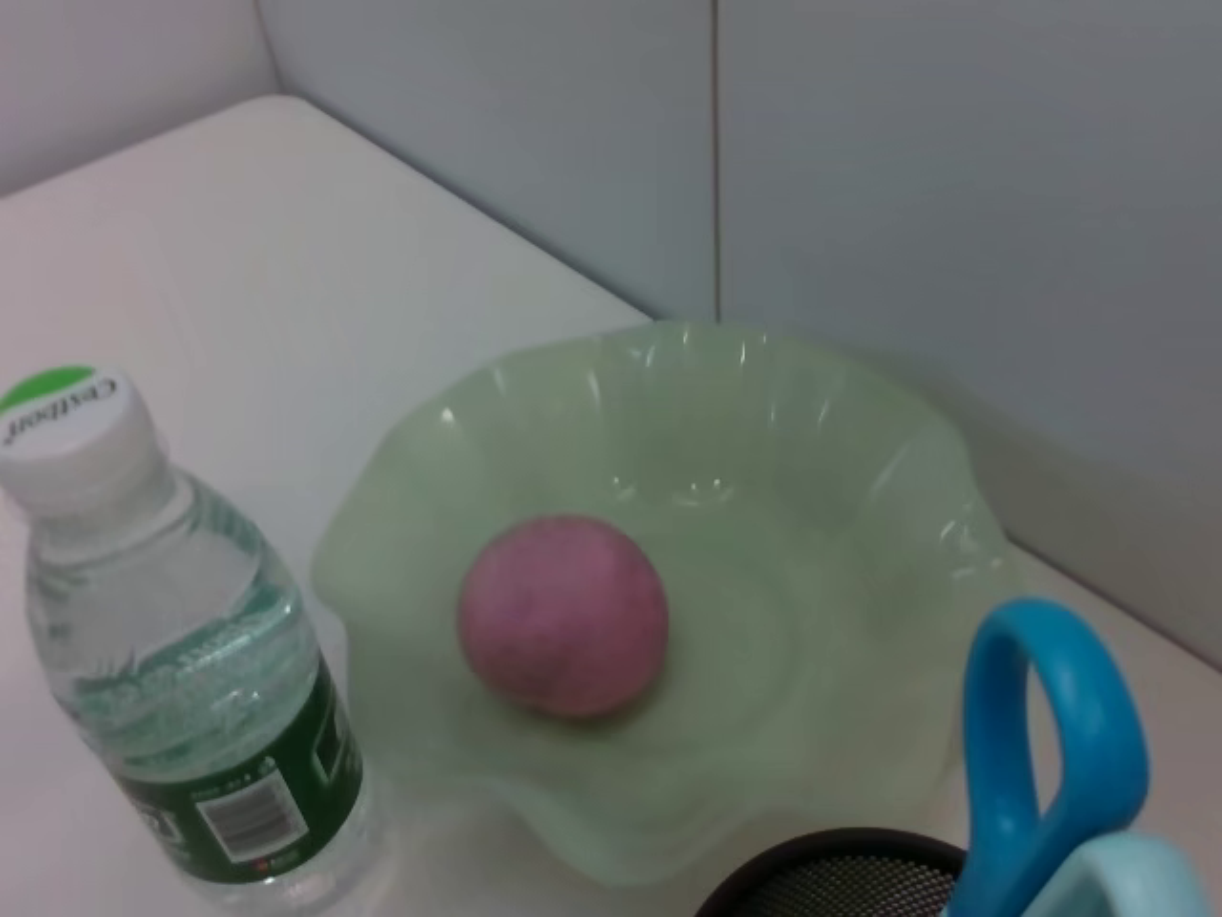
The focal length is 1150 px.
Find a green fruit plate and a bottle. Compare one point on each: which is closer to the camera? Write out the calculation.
Green fruit plate: pixel (804, 507), depth ≈ 41.5 cm
Bottle: pixel (176, 644), depth ≈ 26.1 cm
Depths: 26.1 < 41.5
Closer to the camera: bottle
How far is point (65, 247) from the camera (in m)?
0.610
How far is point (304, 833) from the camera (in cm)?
31.0
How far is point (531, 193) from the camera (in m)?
0.564
